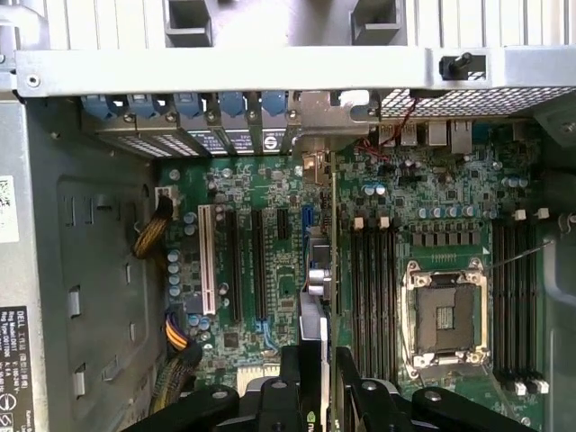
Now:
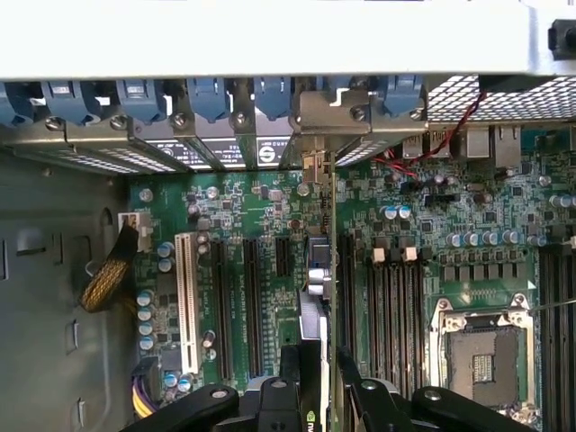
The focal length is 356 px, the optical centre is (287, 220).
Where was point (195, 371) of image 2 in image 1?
[213, 313]
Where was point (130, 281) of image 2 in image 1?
[163, 242]
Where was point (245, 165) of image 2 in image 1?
[253, 151]
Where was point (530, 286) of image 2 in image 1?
[485, 252]
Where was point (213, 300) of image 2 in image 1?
[227, 258]
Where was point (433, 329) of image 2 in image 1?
[404, 285]
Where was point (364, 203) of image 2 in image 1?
[348, 183]
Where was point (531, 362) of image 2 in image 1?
[484, 313]
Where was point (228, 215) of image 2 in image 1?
[239, 191]
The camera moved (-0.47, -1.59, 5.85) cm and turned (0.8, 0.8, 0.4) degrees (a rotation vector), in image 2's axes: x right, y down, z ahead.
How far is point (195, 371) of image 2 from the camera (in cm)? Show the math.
In image 1: (213, 313)
Lens distortion: small
With the camera's turn undone = (213, 313) rotated by (-0.8, -0.8, -0.4) degrees = (208, 319)
Parallax in y = 319 - 371 = -52 px
Pixels from centre = 319 - 220 = 99 px
Depth = (focal length · move down - pixels from centre · move ahead) / parallax = (356 · (-1.59) - 99 · 5.85) / (-52) = (-566.04 - 579.15) / (-52) = -1145.19 / (-52) = 22.0 cm
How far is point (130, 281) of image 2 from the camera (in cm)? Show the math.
In image 1: (163, 242)
Lens distortion: small
With the camera's turn undone = (163, 242) rotated by (-0.8, -0.8, -0.4) degrees = (157, 248)
Parallax in y = 248 - 281 = -33 px
Pixels from centre = 248 - 220 = 28 px
Depth = (focal length · move down - pixels from centre · move ahead) / parallax = (356 · (-1.59) - 28 · 5.85) / (-33) = (-566.04 - 163.8) / (-33) = -729.84 / (-33) = 22.1 cm
